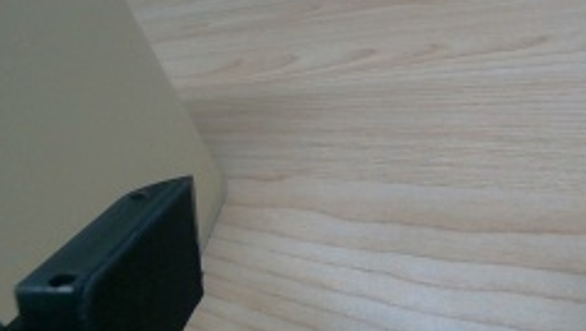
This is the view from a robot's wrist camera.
Operator: Check whether the distance from the camera to the surface at (x=180, y=87) is below 20 centimetres.
A. No
B. Yes
Robot: A.
Operator: whether the surface at (x=398, y=136) is farther from the viewer than the surface at (x=283, y=297)
A. Yes
B. No
Robot: A.
Operator: Which of the two, the surface at (x=552, y=275) or the surface at (x=231, y=280), is further from the camera?
A. the surface at (x=231, y=280)
B. the surface at (x=552, y=275)
Robot: A.
Operator: Quick one: the surface at (x=445, y=248) nearer the lens than the surface at (x=432, y=153)?
A. No
B. Yes
Robot: B.
